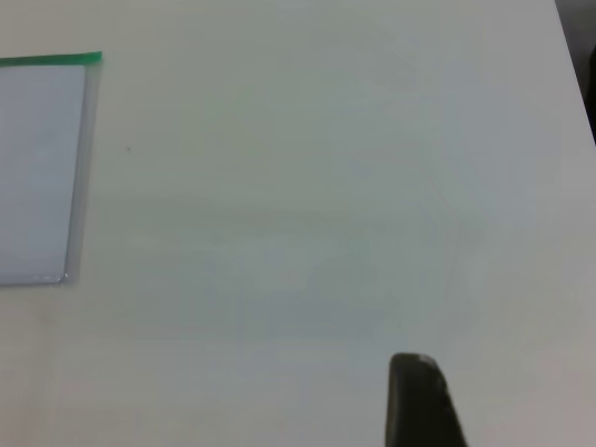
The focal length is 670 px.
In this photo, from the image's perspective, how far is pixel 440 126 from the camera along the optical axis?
1.841ft

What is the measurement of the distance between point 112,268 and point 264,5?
11.53 inches

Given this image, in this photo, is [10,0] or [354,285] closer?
[354,285]

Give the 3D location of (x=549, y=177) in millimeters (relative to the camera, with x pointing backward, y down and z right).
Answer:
(-542, -36, 197)

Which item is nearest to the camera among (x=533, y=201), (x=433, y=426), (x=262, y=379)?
(x=433, y=426)

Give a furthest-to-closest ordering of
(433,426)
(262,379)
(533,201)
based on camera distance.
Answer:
(533,201) > (262,379) > (433,426)

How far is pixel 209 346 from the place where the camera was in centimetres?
45.1

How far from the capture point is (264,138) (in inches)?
21.37

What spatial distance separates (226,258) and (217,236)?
0.020 meters

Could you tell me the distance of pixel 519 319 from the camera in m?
0.477

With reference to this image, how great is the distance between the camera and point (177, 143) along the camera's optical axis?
1.754 feet

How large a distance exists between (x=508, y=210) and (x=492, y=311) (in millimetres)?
88

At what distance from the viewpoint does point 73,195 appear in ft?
1.655

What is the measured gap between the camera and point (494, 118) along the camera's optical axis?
1.867 ft

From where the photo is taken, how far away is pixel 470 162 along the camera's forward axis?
0.544 m

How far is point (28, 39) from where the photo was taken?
581 mm

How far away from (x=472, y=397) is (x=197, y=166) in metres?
0.260

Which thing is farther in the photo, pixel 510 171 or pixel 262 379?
pixel 510 171

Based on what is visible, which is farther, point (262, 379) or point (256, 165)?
point (256, 165)

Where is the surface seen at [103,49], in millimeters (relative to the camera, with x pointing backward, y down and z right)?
(-581, -151, -168)

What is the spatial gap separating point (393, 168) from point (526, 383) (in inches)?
7.27

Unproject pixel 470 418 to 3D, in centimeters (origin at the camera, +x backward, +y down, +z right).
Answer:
(-43.9, 12.4, 10.9)

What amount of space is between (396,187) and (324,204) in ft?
0.193
